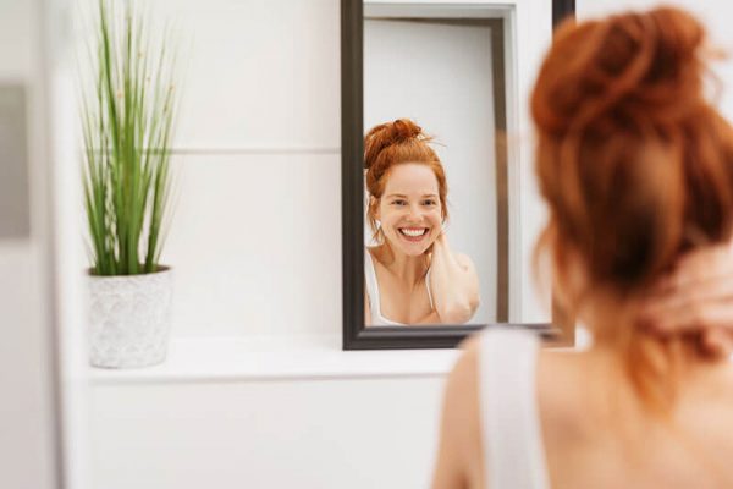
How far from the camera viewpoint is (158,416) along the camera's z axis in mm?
1534

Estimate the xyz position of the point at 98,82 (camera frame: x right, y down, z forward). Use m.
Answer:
(-0.47, -0.28, 1.55)

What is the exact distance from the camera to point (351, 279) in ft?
5.37

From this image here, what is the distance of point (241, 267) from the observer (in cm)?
169

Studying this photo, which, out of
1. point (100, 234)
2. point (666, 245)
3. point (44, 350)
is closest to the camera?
point (666, 245)

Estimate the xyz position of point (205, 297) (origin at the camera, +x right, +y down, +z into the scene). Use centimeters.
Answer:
(-31, 10, 169)

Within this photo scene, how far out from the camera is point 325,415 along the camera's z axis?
5.10 ft

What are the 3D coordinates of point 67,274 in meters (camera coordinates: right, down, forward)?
(-0.28, 0.03, 0.83)

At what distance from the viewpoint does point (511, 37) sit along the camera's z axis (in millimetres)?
1662

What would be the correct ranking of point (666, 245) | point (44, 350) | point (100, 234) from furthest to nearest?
point (100, 234) → point (44, 350) → point (666, 245)

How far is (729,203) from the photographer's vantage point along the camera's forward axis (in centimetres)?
67

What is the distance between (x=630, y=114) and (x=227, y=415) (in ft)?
3.45

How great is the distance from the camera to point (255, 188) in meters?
1.68

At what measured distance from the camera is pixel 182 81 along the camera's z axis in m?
1.64

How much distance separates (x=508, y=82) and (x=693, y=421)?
1.07 metres

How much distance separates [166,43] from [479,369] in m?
1.12

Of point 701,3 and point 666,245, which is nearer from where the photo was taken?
point 666,245

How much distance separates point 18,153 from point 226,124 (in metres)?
0.89

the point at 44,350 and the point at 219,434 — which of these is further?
the point at 219,434

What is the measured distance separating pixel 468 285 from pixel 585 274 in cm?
99

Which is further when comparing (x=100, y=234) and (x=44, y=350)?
(x=100, y=234)

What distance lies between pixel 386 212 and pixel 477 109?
26 centimetres

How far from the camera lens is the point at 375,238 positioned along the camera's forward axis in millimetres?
1663
